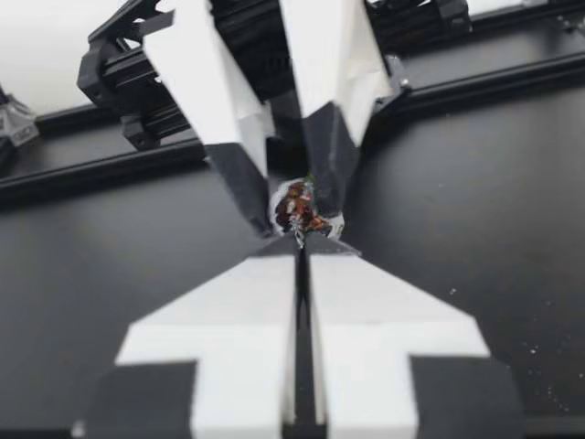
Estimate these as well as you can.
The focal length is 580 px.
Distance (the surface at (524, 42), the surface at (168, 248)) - 18.7 in
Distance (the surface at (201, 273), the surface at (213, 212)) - 3.3 in
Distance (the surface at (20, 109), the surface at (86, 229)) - 12.8 in
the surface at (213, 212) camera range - 21.9 in
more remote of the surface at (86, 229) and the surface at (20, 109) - The surface at (20, 109)
